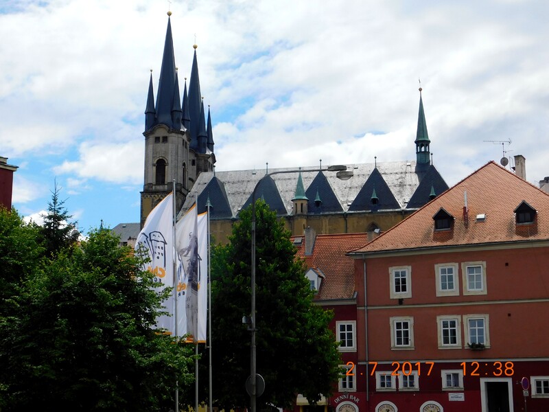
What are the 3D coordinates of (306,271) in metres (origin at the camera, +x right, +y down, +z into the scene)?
(2.00, 4.11, 53.34)

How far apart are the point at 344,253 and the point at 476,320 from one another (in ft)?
34.7

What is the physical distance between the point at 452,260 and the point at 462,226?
2177mm

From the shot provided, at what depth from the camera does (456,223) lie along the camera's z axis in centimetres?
4909

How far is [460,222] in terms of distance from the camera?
49.0 metres

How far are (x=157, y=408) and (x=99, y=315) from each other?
443cm

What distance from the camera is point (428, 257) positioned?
48.7 m

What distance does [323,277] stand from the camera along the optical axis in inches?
2110

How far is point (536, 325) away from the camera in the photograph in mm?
45125

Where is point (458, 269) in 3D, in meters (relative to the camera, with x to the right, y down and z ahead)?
(10.34, 3.56, 47.72)

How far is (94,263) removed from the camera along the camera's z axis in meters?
30.4

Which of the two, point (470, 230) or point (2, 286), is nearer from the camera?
point (2, 286)

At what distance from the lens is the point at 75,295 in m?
28.8

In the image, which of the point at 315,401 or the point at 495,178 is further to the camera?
the point at 495,178

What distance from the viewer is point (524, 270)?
151 ft

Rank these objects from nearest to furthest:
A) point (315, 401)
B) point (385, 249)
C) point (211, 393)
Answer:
1. point (211, 393)
2. point (315, 401)
3. point (385, 249)

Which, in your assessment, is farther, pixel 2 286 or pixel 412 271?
pixel 412 271

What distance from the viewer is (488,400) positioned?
1804 inches

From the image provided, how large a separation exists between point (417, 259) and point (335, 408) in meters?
9.98

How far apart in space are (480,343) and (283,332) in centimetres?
1238

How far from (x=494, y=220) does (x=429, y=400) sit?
10.7 metres

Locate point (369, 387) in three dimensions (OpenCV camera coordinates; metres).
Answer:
(5.49, 10.48, 49.09)

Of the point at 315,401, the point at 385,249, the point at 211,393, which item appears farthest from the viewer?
the point at 385,249
